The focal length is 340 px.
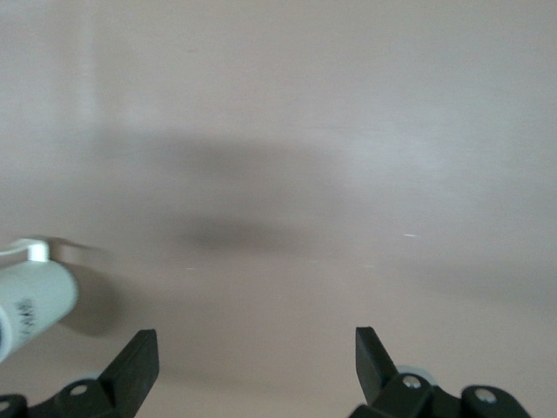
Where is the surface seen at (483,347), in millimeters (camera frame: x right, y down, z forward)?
(222, 150, 365)

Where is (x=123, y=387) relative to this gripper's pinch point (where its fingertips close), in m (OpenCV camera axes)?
(-0.044, 0.002, -0.048)

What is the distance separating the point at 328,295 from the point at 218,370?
0.541 ft

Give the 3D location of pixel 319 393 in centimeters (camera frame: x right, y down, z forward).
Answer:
(4.6, 21.6, 39.5)

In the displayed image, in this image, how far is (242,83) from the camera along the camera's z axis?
0.346m

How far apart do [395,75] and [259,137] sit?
5.83 inches

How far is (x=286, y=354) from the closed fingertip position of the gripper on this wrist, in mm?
253

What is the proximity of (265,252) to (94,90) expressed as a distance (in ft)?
0.846

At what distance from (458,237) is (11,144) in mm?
506

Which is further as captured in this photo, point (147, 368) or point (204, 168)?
point (204, 168)

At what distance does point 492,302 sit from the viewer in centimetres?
35.6

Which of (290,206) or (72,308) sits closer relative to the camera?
(290,206)

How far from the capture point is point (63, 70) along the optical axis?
363mm

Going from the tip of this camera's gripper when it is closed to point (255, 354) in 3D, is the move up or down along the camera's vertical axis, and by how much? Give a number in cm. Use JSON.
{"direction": "down", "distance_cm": 11.1}

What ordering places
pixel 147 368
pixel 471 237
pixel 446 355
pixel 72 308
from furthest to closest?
pixel 72 308
pixel 446 355
pixel 471 237
pixel 147 368

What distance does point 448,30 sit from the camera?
1.044 ft

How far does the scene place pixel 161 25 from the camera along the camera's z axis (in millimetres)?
345

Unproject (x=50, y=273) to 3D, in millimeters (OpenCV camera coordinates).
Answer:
(-265, 72, 384)

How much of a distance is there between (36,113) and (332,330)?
41.3 centimetres

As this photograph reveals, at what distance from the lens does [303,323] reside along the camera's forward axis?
0.383 meters

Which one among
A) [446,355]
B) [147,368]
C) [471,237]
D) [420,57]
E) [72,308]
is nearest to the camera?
[147,368]

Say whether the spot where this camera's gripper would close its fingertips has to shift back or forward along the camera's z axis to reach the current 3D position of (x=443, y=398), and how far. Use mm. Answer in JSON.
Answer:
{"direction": "back", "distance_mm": 61}

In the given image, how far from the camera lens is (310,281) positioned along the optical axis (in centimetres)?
37.4

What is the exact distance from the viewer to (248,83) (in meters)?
0.345

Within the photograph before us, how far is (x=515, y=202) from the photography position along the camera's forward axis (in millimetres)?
337

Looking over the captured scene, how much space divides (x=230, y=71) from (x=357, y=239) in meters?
0.220

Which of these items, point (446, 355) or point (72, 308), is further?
point (72, 308)
